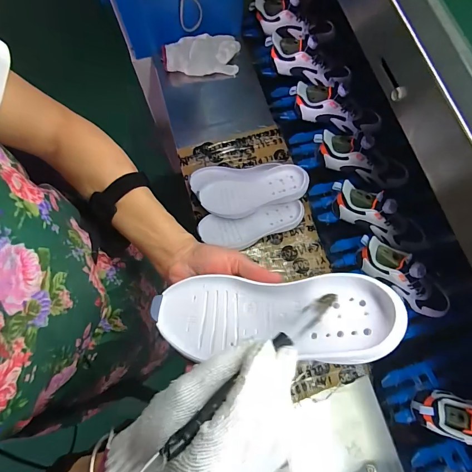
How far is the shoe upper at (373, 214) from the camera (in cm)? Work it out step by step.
Opposite edges: (332, 189), (425, 238)
Actual span: about 21.7 cm
Span in pixels = sqrt((425 - 332)^2 + (238 - 189)^2) = 105 px
Focal length: about 320 px
Distance = focal length * actual span / span in pixels = 320 * 21.7 / 105 = 66.1 cm
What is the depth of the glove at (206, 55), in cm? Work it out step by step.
Opposite edges: (162, 50), (240, 50)
Actual span: about 18.8 cm
Span in pixels = 240 - 162 = 78 px
Distance = focal length * actual span / span in pixels = 320 * 18.8 / 78 = 77.1 cm
